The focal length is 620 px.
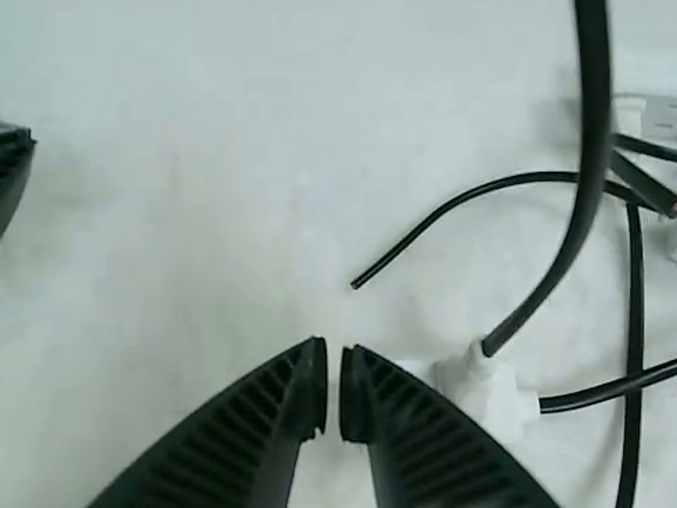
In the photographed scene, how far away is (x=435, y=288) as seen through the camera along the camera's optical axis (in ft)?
0.733

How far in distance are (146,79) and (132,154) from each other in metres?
0.038

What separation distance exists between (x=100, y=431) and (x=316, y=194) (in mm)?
112

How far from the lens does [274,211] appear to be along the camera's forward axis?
0.241m

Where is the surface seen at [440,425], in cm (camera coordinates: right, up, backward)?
(1.7, -2.9, -10.4)

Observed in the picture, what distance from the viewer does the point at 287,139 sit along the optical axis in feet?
0.839

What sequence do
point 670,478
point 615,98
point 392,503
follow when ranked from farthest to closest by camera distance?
point 615,98 → point 670,478 → point 392,503

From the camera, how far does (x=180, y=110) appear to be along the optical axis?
0.868ft

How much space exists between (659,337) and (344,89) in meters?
0.157

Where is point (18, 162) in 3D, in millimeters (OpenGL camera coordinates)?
(-71, 20, -145)

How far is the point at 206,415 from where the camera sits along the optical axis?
0.348 ft

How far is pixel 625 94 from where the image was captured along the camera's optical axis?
0.226m

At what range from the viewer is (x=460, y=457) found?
9.5 centimetres

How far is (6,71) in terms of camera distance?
0.910 ft

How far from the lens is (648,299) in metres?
0.218

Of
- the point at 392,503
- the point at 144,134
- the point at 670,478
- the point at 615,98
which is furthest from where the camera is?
the point at 144,134

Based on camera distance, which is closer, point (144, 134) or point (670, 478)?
point (670, 478)

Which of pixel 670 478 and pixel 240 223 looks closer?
pixel 670 478

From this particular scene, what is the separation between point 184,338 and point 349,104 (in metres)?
0.117

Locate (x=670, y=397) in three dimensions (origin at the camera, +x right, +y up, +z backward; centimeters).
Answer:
(11.1, -4.8, -20.2)

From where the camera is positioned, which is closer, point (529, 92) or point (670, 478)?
point (670, 478)

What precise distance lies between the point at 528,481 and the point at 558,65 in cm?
22.2

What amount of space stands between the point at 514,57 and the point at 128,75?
6.51 inches
